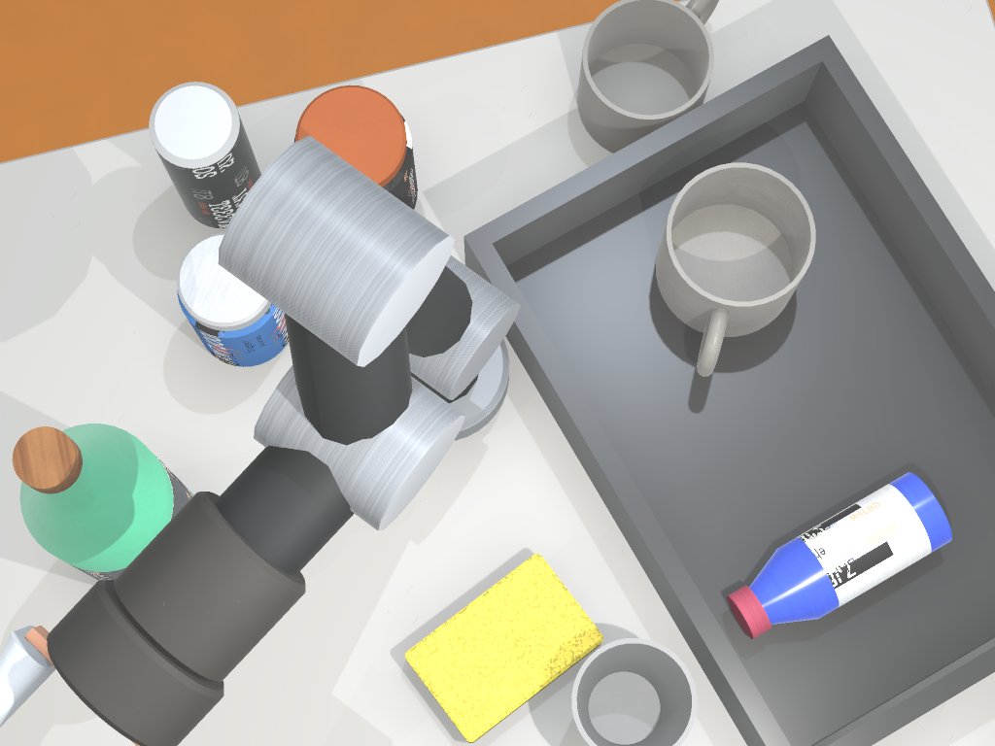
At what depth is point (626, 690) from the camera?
1.220 metres

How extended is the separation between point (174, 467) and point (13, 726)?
0.185 m

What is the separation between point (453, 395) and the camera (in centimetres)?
109.9

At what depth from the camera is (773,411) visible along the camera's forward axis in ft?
4.125

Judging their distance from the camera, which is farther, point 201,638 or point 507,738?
point 507,738

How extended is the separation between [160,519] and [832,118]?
50.3 centimetres

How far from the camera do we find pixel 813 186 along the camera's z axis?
1.288 metres

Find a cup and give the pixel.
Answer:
[634, 695]

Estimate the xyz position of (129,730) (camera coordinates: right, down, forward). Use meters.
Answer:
(-0.163, 0.159, 0.884)

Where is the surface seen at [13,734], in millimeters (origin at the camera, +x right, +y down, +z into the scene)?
(-296, 221, 1217)

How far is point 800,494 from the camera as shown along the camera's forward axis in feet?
4.088

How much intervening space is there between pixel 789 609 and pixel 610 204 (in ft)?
0.925

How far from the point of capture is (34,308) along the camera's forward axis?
50.12 inches

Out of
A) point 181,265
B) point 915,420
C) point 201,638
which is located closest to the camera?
point 201,638

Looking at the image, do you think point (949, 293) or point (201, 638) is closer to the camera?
point (201, 638)

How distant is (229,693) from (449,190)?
1.142 ft

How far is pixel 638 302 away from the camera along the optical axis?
4.172 feet

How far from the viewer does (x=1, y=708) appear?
0.905 meters
